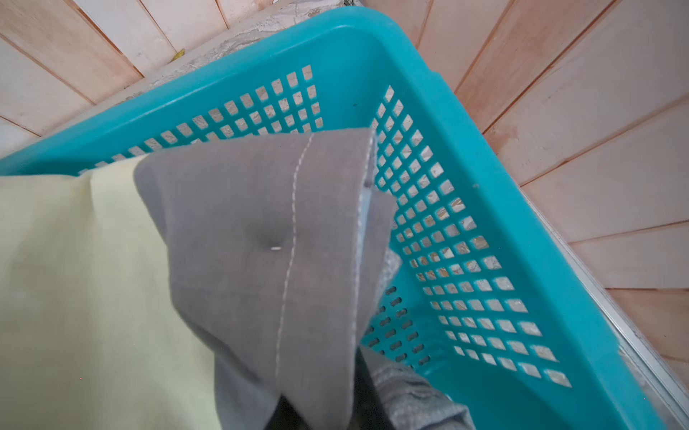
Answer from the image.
The Euclidean distance from the surface at [416, 79] to the surface at [619, 199] measures 203 millimetres.
The range from the camera to the surface at [557, 85] is 188 millimetres.
The camera depth at the surface at [422, 180] is 162 millimetres.
As the crow flies, the surface at [557, 85] to the surface at [422, 180] is 139 millimetres.
The 3D distance between the surface at [392, 69] and the surface at [111, 71] comes to 312 millimetres.
Looking at the surface at [111, 71] and the surface at [416, 79], the camera sits closer to the surface at [416, 79].
Along the camera's viewing axis, the surface at [619, 199] is 192 millimetres out.
Comparing how far the surface at [532, 306] and the surface at [392, 69] are from the camera, the nearer is the surface at [532, 306].
